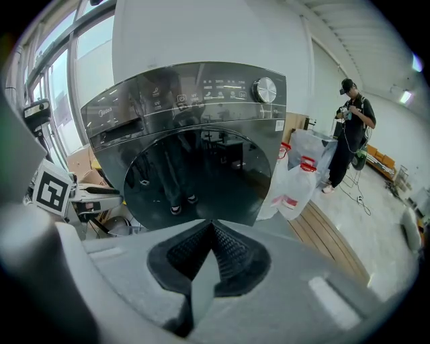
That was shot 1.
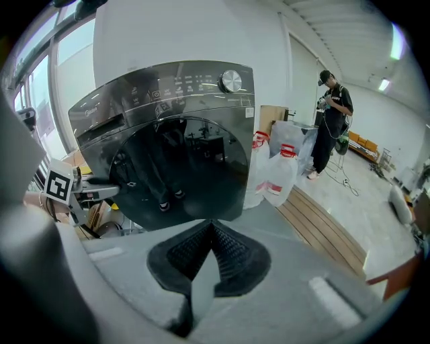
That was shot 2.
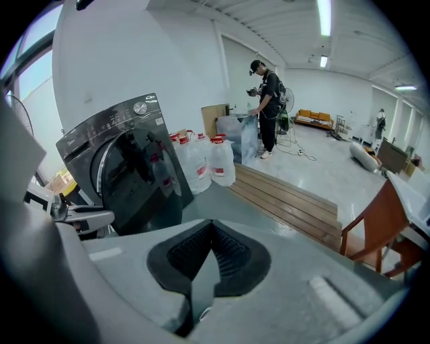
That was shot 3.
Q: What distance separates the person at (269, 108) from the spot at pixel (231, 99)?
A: Around 73.9 cm
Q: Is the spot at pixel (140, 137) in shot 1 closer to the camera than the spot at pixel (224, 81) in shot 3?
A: Yep
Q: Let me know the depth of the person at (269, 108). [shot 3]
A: Around 129.7 cm
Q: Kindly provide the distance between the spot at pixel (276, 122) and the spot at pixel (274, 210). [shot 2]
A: Around 115.6 cm
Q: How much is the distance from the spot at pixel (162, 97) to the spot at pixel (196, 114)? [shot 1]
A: Around 7.7 cm
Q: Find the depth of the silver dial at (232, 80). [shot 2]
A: Around 21.8 cm
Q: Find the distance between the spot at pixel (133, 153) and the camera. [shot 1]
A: Around 21.0 cm
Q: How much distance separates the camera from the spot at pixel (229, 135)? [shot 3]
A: Around 150.8 cm
